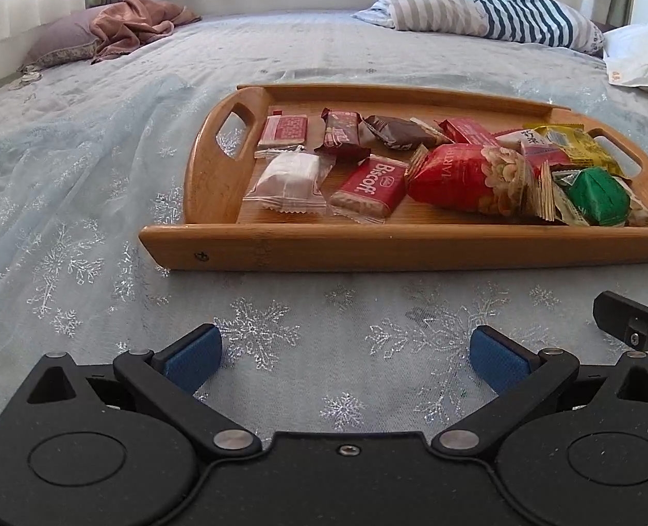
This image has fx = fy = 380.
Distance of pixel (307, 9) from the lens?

132.6cm

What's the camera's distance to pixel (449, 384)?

13.8cm

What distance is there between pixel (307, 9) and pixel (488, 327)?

160.1cm

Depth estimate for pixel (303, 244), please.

17.5cm

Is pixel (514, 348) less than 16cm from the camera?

yes

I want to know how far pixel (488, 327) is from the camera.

13.0cm

